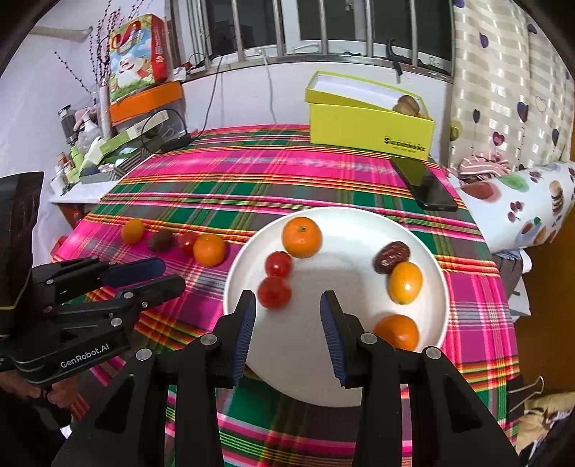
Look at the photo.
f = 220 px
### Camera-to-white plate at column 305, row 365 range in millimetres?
roughly 149 mm

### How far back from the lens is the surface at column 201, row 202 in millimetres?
roughly 324 mm

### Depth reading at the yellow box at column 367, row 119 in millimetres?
roughly 376 mm

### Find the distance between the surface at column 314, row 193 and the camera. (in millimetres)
roughly 312 mm

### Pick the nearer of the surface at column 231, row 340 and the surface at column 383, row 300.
the surface at column 231, row 340

